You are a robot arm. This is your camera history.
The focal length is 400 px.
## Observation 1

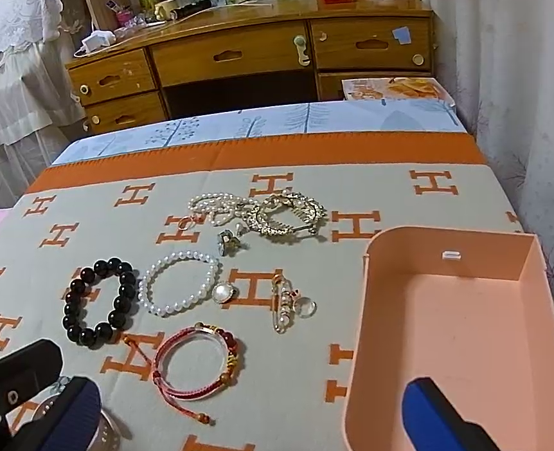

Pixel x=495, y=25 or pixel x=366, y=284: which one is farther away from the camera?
pixel x=495, y=25
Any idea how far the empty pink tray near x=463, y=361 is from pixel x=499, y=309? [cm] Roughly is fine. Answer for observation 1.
6
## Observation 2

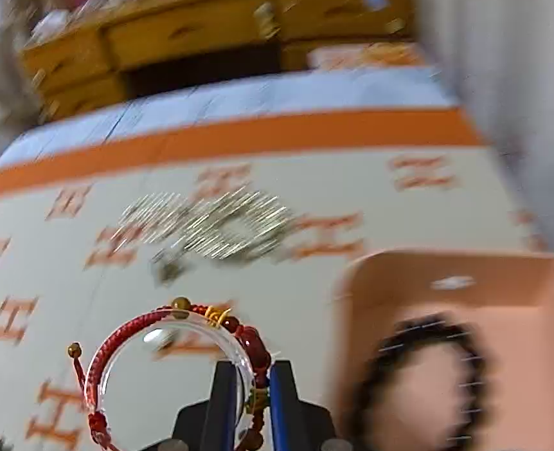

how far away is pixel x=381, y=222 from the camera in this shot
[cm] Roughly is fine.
28
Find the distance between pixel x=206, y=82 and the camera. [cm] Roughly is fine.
109
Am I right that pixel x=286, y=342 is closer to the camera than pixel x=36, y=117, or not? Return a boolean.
true
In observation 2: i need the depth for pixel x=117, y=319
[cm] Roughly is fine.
25
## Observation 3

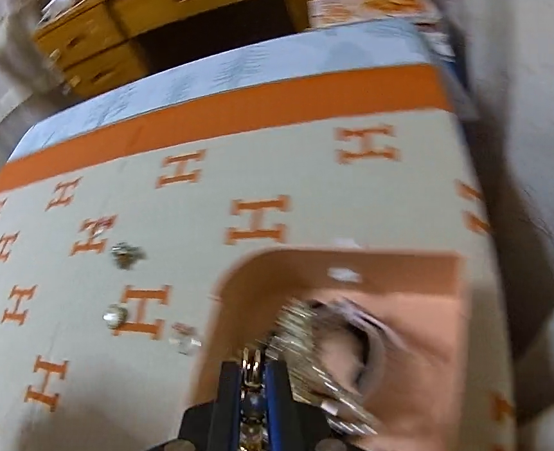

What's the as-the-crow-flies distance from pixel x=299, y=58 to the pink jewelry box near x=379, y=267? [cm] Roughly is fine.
32
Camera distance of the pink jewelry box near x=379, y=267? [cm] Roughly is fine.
21
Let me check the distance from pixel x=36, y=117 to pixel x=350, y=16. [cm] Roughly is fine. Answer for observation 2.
110
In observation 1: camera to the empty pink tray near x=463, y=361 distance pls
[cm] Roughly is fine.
23
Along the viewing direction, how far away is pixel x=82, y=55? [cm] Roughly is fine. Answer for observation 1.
118
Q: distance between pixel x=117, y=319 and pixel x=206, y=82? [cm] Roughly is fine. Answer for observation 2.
97
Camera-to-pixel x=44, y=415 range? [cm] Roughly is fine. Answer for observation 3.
25
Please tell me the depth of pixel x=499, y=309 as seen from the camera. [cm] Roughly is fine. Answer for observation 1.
26
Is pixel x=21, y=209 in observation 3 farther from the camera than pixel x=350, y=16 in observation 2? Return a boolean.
false
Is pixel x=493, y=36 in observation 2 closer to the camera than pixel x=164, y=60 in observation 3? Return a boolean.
true
